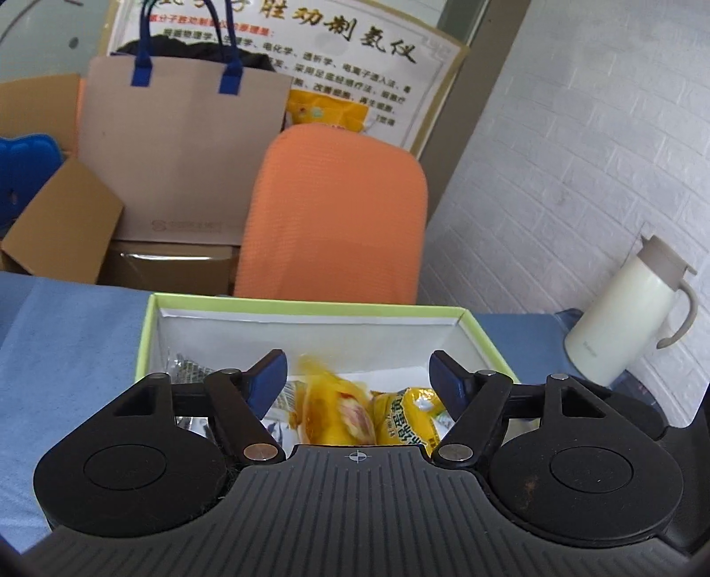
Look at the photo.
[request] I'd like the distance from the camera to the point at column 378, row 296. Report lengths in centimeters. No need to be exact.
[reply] 69
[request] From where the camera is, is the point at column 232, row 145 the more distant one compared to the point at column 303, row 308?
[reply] yes
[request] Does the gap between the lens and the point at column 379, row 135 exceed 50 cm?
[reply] yes
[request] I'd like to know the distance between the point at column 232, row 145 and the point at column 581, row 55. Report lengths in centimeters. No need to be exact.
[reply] 86
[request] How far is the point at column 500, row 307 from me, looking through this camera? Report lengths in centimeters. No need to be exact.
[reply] 81
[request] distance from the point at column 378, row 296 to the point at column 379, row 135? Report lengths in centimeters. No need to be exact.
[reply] 50
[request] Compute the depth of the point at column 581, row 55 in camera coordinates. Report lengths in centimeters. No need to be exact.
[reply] 55
